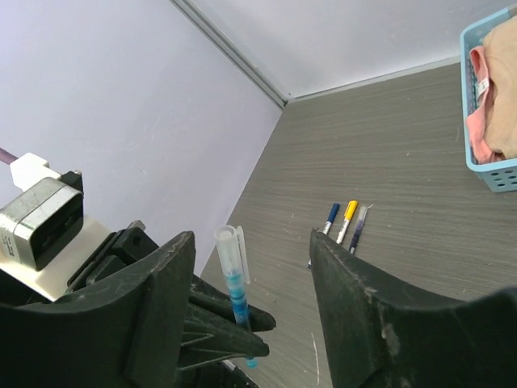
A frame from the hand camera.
Prompt: Robot, how far forward along the gripper's axis is the translucent blue pen at pixel (229,238) from your fingertips? (Unit: mm) Roughly is fine. Don't use digits.
Response: Five millimetres.

Prompt: What is the remaining forward travel for the fingers to reach the basket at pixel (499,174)? (Unit: mm) Roughly is fine. Don't use digits.
Response: Two hundred millimetres.

Prompt: sideways move needed to align with the translucent blue pen at pixel (229,238)? (Unit: mm) Roughly is fine. Don't use digits.
Response: Eleven millimetres to the left.

Prompt: Give the horizontal offset in the image from the fingertips to the basket. (Unit: mm) Roughly is fine. Don't use digits.
Response: Three hundred eighteen millimetres to the right.

